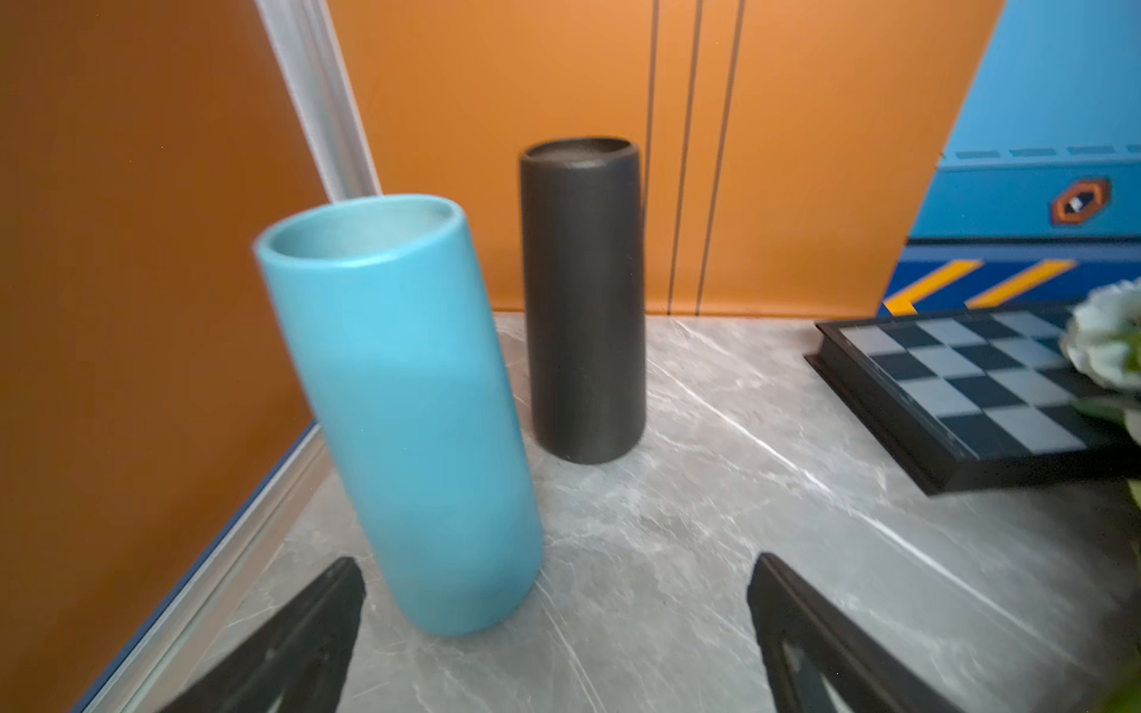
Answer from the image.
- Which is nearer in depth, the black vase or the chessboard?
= black vase
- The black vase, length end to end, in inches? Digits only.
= 8.4
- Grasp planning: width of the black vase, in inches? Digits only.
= 3.1
